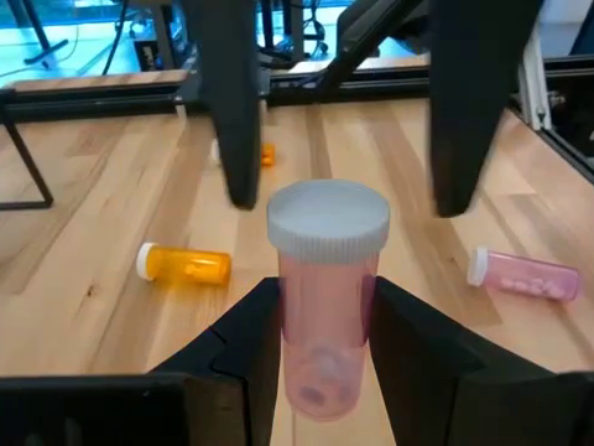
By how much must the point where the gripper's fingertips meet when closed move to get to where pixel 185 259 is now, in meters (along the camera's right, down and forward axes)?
(-0.086, 0.006, 0.173)

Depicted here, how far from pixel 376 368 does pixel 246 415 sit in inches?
1.72

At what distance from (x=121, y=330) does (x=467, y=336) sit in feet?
0.79

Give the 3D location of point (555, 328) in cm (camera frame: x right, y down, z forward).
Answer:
(15.8, 6.5, 24.8)

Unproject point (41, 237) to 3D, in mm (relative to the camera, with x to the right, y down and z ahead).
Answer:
(-222, 12, 339)

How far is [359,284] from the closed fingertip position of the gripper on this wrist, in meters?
0.03

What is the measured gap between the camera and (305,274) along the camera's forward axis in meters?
0.09

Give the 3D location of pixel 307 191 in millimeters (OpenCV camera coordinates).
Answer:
(2, -7, 92)

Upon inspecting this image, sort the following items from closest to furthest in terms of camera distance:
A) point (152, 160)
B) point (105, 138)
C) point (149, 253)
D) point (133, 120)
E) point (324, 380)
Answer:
point (324, 380) → point (149, 253) → point (152, 160) → point (105, 138) → point (133, 120)

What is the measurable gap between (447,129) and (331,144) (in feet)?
1.23

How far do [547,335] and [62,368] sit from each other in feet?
0.97

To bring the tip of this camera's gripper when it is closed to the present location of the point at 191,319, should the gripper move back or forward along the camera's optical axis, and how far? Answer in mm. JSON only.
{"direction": "forward", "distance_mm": 154}

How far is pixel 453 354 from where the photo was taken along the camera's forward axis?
6.5 cm

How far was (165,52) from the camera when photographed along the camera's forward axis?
1.74 m

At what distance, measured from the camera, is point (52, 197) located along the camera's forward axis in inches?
14.88

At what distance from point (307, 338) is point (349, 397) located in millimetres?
23

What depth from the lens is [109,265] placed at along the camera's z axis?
1.007 ft

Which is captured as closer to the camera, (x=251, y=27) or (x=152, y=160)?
(x=251, y=27)

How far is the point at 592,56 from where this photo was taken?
1.877 feet

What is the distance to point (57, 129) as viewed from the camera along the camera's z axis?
0.52 m

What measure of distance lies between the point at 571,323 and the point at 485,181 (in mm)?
165

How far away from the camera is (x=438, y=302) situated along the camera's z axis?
10.56 inches

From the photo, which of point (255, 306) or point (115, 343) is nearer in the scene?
point (255, 306)

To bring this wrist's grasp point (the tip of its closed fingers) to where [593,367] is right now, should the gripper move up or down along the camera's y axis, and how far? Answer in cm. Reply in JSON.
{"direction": "down", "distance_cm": 6.1}

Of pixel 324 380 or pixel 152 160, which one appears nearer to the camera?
pixel 324 380

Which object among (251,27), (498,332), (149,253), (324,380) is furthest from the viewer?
(149,253)

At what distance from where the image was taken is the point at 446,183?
0.274 ft
